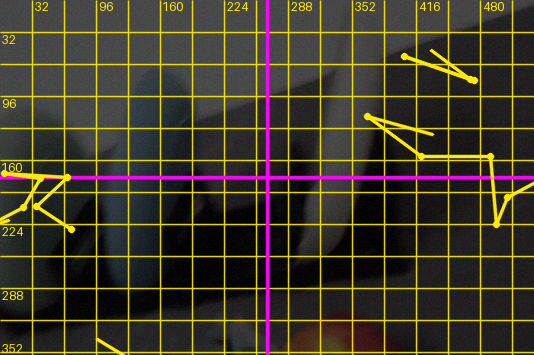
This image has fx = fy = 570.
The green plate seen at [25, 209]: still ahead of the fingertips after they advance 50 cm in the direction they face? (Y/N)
N
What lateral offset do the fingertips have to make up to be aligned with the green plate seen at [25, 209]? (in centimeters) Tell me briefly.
Roughly 16.8 cm to the left.
